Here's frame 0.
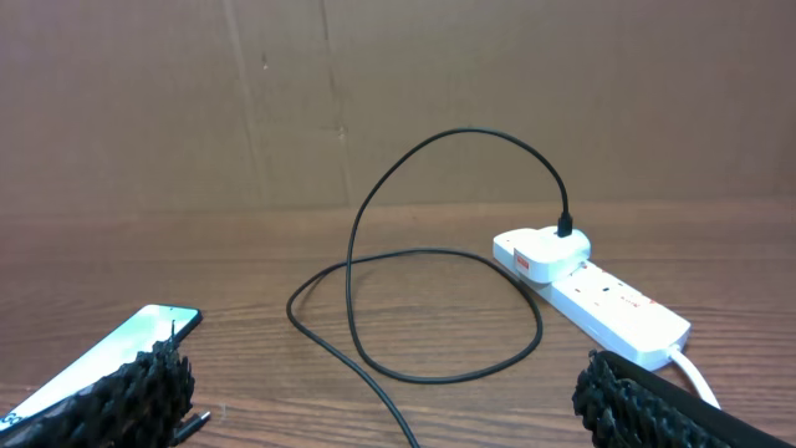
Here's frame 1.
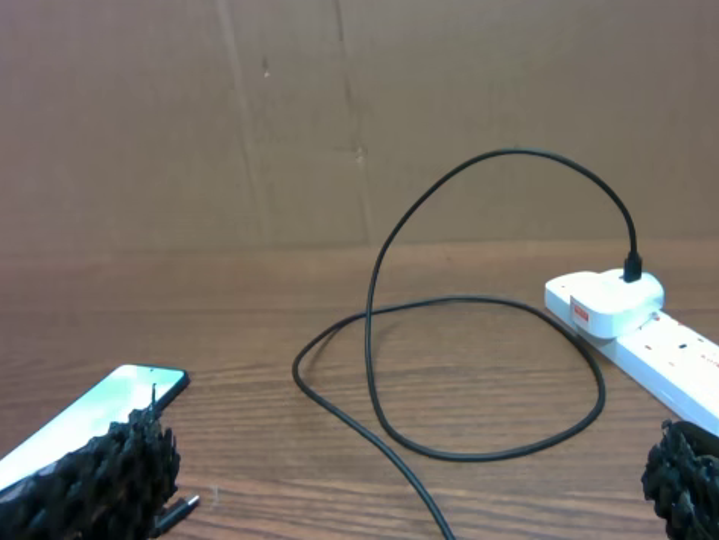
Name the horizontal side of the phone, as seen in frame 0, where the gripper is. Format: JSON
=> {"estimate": "right"}
